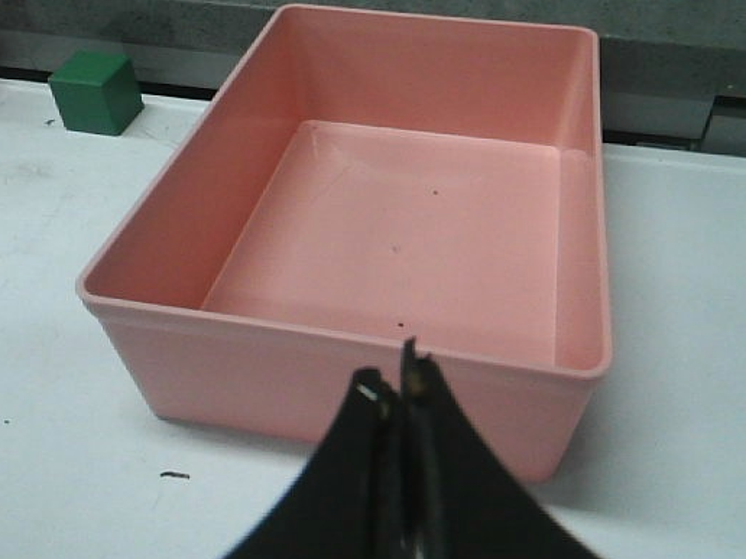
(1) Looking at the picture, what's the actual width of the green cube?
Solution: 63 millimeters
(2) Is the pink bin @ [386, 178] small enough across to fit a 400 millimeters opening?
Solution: yep
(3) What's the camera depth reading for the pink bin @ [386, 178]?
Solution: 542 millimeters
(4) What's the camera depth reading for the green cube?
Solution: 565 millimeters
